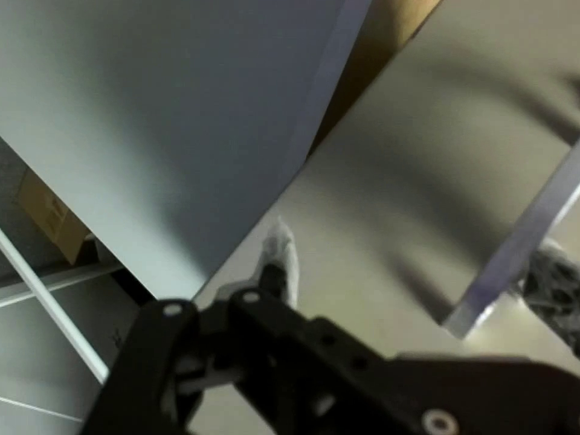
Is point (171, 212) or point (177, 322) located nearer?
point (177, 322)

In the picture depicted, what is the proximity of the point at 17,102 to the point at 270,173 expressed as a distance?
0.559 metres

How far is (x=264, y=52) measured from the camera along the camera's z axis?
0.445 meters

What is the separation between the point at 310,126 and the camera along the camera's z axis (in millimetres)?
431

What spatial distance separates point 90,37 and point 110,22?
0.048 meters

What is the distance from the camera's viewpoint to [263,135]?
1.556 ft

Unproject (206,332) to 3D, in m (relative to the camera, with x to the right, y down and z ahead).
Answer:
(-0.020, 0.028, 0.111)

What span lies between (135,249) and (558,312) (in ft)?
2.078

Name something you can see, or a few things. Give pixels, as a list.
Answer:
- handle [539,217]

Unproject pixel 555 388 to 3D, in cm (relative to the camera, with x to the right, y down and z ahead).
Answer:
(5.2, 3.4, 8.4)

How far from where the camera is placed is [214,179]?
1.765ft

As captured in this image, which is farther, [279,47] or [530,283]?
[279,47]

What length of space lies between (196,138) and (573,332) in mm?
470

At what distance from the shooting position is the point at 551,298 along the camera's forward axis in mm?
139

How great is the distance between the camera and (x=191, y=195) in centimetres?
57.0

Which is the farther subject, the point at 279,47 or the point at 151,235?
the point at 151,235

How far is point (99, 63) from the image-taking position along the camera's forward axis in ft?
1.979

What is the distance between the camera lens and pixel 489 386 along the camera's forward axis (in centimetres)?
8.5
